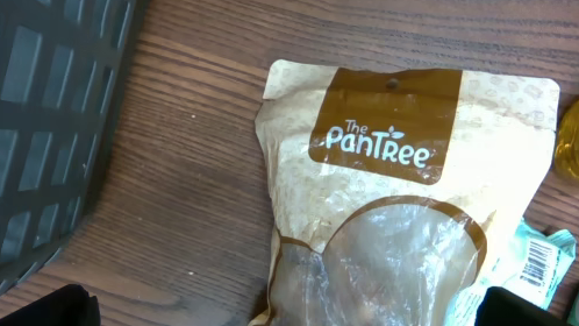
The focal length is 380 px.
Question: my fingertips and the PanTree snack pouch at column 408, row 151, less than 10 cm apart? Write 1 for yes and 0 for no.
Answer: 0

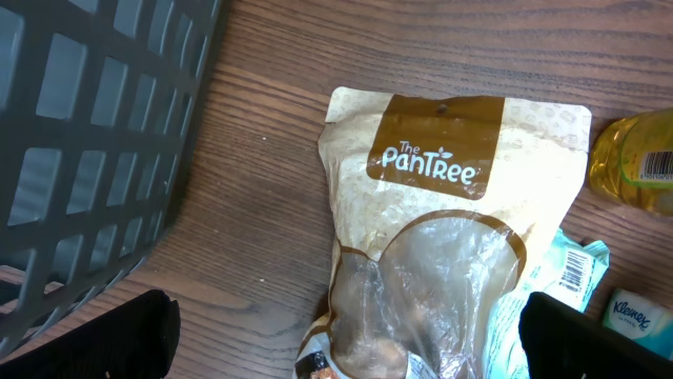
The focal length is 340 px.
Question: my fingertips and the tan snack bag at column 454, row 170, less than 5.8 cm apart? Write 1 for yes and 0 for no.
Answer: 0

